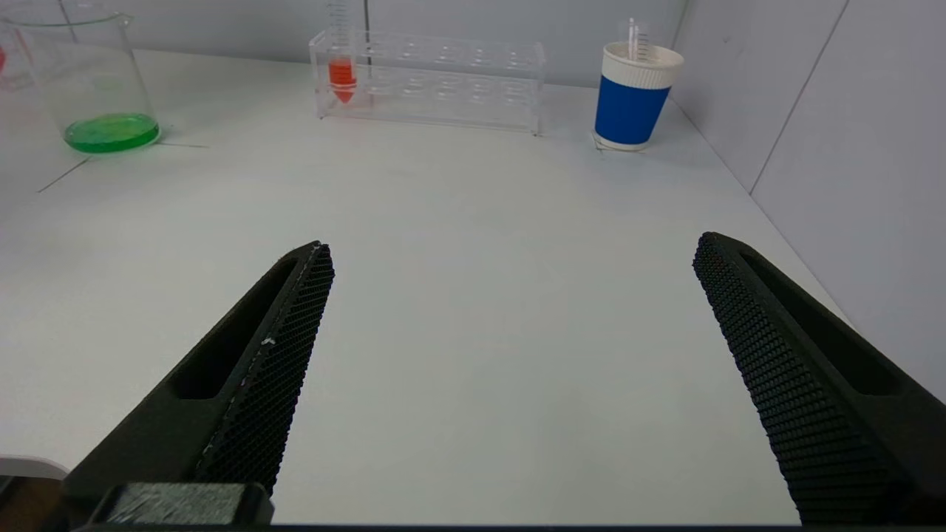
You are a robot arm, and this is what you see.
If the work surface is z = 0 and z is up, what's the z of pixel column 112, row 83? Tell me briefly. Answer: Its height is 57 mm.
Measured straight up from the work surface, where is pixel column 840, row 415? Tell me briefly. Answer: Its height is 153 mm.
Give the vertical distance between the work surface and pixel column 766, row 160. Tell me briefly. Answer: Its height is 34 mm.
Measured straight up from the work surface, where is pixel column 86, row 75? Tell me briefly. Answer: It's 65 mm up.
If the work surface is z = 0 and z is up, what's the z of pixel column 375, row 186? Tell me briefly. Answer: It's 0 mm up.
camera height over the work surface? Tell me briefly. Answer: The camera is at 213 mm.
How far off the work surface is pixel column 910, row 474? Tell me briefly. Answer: Its height is 156 mm.
